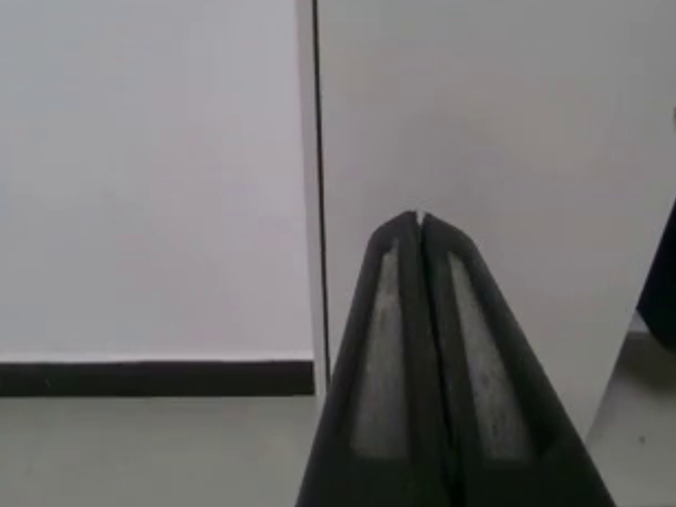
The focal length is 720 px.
Operator: Work out whether point (x=443, y=25) or point (x=474, y=162) is the more distant one. Tell me briefly.
Robot: Probably point (x=474, y=162).
Operator: Work out whether point (x=153, y=468) or point (x=522, y=115) is the more distant one. Tell me briefly.
Robot: Probably point (x=153, y=468).
Operator: Work out whether point (x=238, y=236) or point (x=315, y=93) is the more distant one. Tell me briefly.
Robot: Probably point (x=238, y=236).
Operator: What's the distance to point (x=397, y=84) from the camera position in centimeters? Tell me briefly.
Robot: Point (x=397, y=84) sits about 46.3 centimeters away.
Operator: What is the distance between point (x=238, y=236) and point (x=315, y=93), measured point to point in centimeters? Tell me briefly.
Robot: ~49.7 centimeters
Operator: I'd like to know the distance between point (x=153, y=468) and point (x=443, y=25). (Unit: centimeters) Tell me briefly.
Robot: I'd say 82.9 centimeters.
Operator: From point (x=474, y=162), how far is point (x=397, y=84) in centimeters? Tell me briefly.
Robot: Close to 8.4 centimeters.
